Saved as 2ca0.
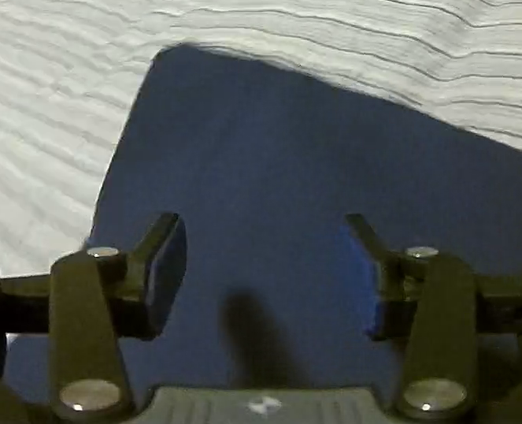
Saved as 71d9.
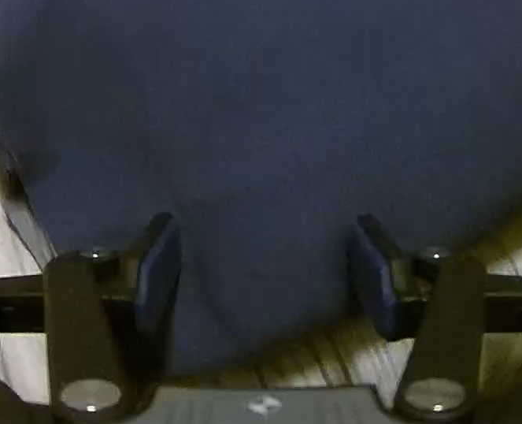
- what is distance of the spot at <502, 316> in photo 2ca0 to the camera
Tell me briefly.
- Estimated at 3.8 inches.
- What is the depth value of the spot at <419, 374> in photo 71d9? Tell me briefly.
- It's 2.9 inches away.
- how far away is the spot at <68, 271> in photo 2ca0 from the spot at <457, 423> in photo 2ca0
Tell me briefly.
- About 2.7 inches apart.
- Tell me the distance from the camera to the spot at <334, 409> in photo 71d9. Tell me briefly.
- Depth: 2.7 inches.
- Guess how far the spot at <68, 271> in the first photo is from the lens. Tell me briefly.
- It's 3.9 inches away.
